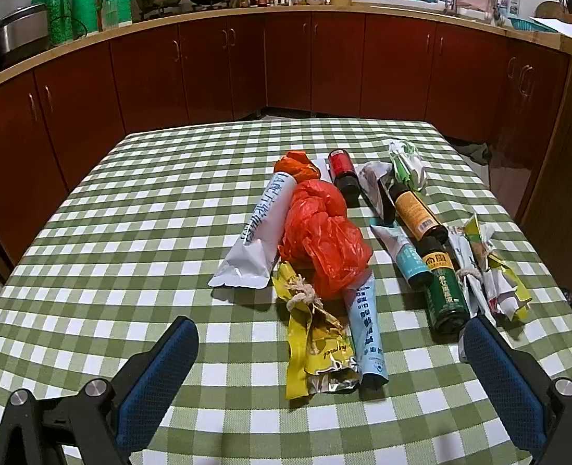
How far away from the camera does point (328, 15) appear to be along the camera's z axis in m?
1.524

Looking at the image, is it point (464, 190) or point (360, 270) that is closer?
point (360, 270)

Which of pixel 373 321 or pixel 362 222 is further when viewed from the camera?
pixel 362 222

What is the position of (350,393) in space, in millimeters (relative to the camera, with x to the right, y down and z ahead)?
(31, 83, 148)

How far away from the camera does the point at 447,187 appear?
0.967 ft

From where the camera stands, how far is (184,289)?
0.215 m

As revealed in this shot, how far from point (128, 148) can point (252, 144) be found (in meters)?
0.197

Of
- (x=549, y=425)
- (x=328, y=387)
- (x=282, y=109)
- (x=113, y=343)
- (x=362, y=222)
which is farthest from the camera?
(x=282, y=109)

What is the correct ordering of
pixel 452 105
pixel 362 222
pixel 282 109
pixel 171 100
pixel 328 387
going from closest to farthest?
pixel 328 387
pixel 362 222
pixel 171 100
pixel 452 105
pixel 282 109

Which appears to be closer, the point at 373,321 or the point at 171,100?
the point at 373,321

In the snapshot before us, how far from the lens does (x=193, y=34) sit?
1.309 m

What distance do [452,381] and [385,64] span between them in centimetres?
179.8

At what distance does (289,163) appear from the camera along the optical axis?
0.868 feet

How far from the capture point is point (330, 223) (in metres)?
0.198

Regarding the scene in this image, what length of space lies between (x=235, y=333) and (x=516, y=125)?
3.725 feet

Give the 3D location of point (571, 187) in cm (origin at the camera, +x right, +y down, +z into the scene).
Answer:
(67.5, -11.0, 53.9)

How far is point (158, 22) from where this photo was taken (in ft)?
3.621

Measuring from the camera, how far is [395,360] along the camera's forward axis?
0.529ft

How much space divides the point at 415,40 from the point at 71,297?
1.795 meters

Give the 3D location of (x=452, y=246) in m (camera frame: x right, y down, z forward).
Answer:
(0.121, 0.011, 0.212)

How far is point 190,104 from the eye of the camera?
1480mm

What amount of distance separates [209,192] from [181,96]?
133.8cm

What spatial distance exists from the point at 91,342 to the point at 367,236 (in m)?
0.219
